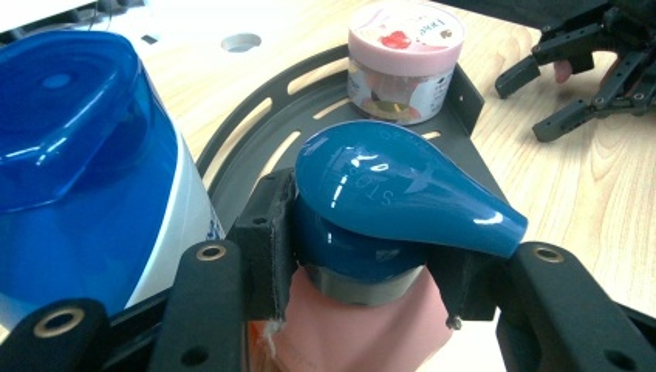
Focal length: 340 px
(1) Determine whether the pink pump bottle at [364, 326] is positioned at a distance of less than 14 cm from the camera.
Solution: yes
(2) 5 cm — is the surface at [381, 259] closer than that to the camera?
Solution: no
(3) What's the range from the camera to the surface at [622, 211]? Answer in cm. Tell me briefly.
Solution: Depth: 24.5 cm.
(4) i need the depth for the surface at [41, 344]
Answer in cm. Tell me briefly.
Solution: 4.9 cm.
(5) Give me the depth of the surface at [514, 316]. Answer in cm. Tell me briefly.
Solution: I'd estimate 7.1 cm.
